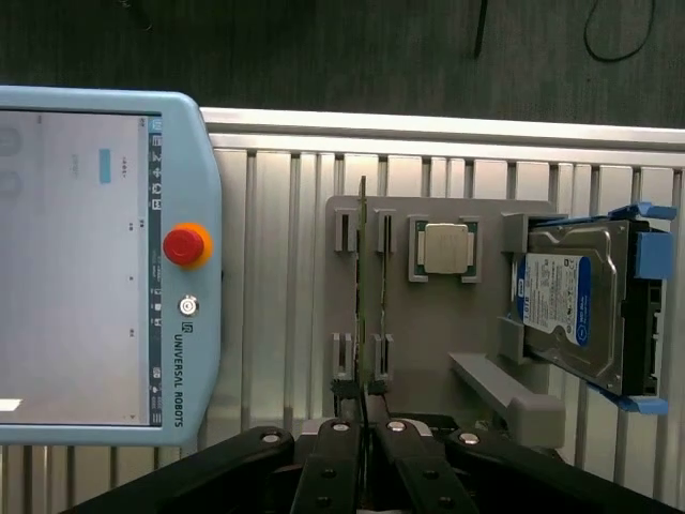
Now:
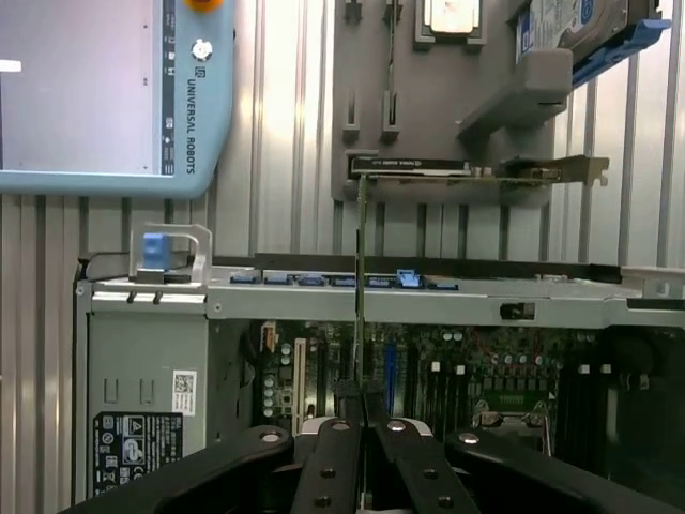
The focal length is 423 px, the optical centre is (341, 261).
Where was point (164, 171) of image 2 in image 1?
[152, 420]
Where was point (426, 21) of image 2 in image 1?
[419, 261]
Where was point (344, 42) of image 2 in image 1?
[335, 276]
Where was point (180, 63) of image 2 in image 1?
[166, 317]
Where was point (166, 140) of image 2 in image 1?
[153, 390]
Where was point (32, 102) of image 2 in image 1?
[17, 352]
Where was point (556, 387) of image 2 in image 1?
out of view
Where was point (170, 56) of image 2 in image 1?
[156, 307]
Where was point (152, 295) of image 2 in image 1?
out of view
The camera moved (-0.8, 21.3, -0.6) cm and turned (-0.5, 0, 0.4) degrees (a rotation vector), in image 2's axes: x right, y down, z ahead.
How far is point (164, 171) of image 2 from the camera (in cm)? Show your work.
In image 1: (152, 420)
Lens distortion: small
Without the rotation = (152, 420) rotated by (0.5, 0, -0.4) degrees = (154, 417)
Parallax in y = 417 - 171 = 246 px
Pixels from centre = 417 - 261 = 156 px
Depth = (focal length * move down - pixels from centre * move ahead) / parallax = (423 * 21.3 - 156 * (-0.6)) / 246 = (9009.9 - (-93.6)) / 246 = 9103.5 / 246 = 37.0 cm
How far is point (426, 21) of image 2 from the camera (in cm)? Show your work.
In image 1: (419, 261)
Lens distortion: small
Without the rotation = (419, 261) rotated by (0.5, 0, -0.4) degrees = (419, 257)
Parallax in y = 257 - 21 = 236 px
Pixels from centre = 257 - 261 = -4 px
Depth = (focal length * move down - pixels from centre * move ahead) / parallax = (423 * 21.3 - (-4) * (-0.6)) / 236 = (9009.9 - 2.4) / 236 = 9007.5 / 236 = 38.2 cm
